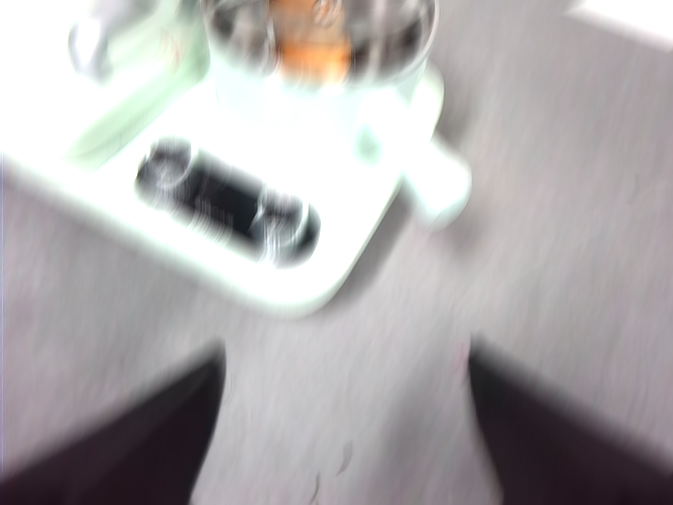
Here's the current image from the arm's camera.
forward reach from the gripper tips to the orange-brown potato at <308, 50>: 9 inches
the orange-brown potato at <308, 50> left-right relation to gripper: left
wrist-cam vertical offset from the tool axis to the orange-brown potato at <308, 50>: 3 inches up
